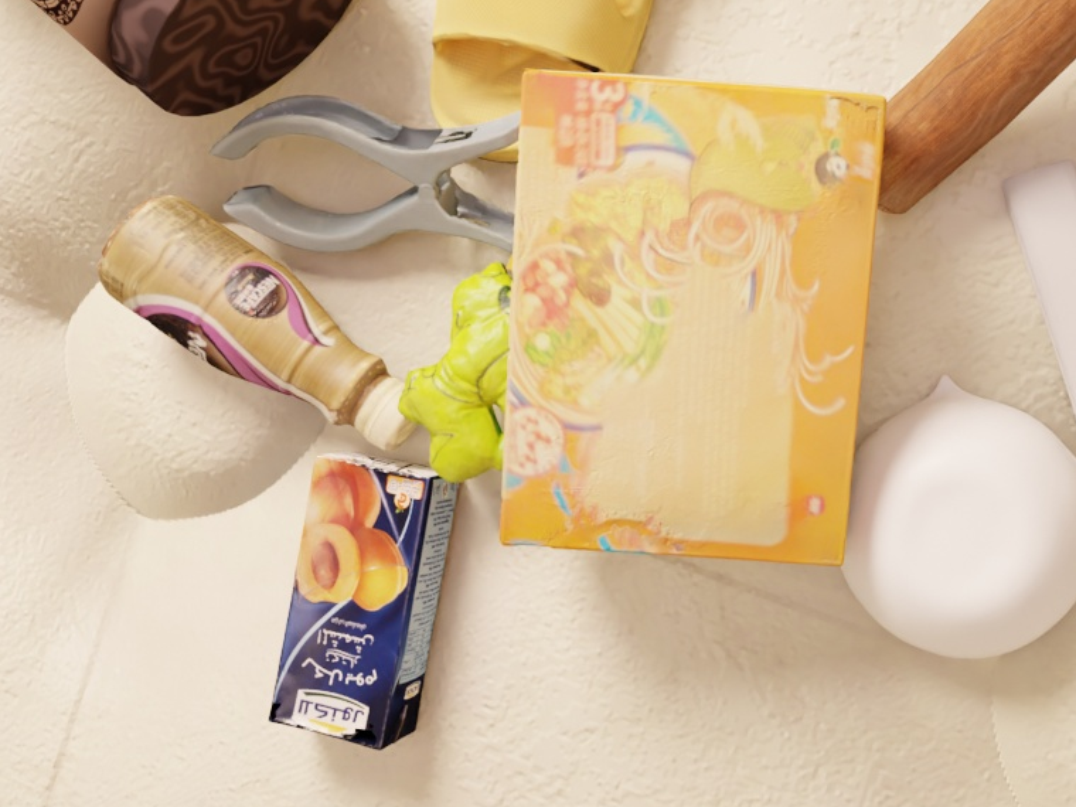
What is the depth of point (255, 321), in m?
0.602
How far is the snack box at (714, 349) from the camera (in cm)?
55.3
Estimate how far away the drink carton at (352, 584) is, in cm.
61.8
